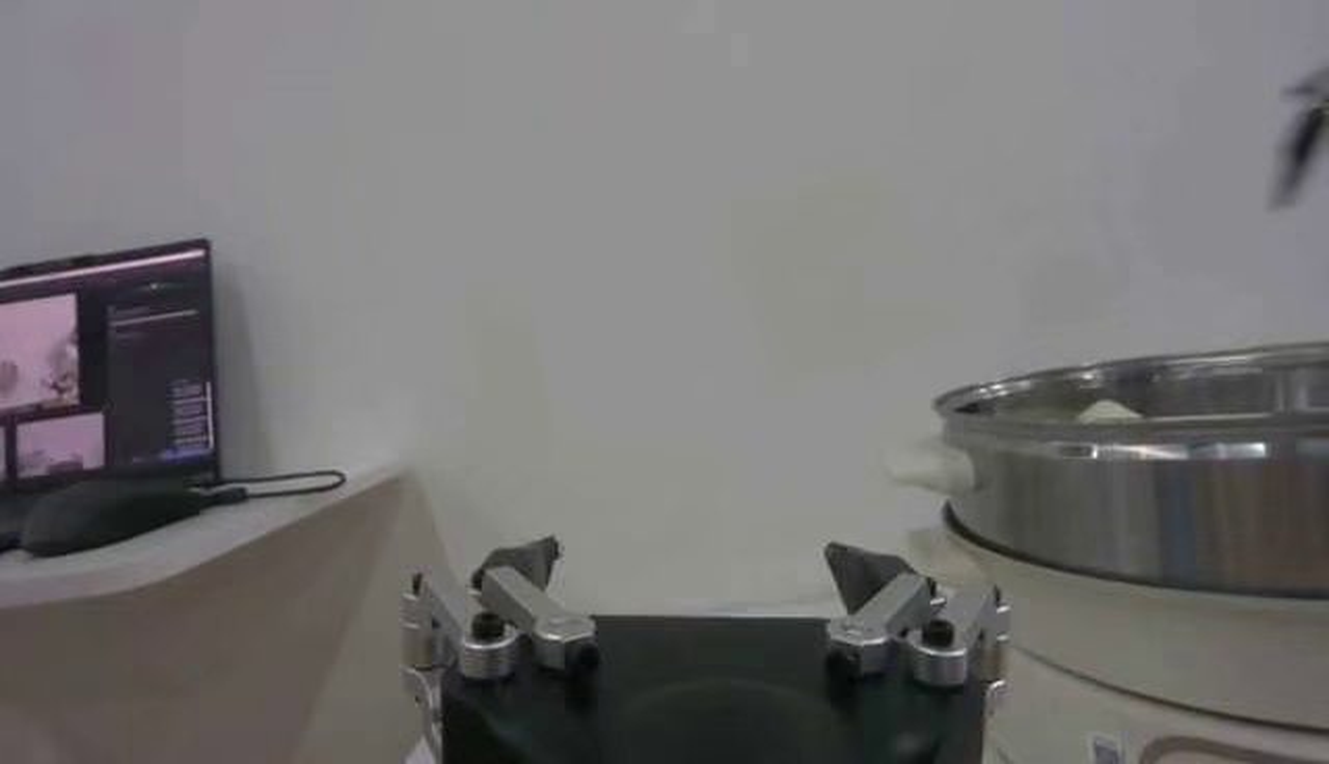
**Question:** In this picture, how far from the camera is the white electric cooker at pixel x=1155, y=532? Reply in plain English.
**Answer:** The z-distance from the camera to the white electric cooker at pixel x=1155, y=532 is 28.8 centimetres.

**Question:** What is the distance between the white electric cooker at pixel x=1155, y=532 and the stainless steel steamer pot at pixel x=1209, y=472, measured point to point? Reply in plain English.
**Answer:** The distance of the white electric cooker at pixel x=1155, y=532 from the stainless steel steamer pot at pixel x=1209, y=472 is about 3.3 centimetres.

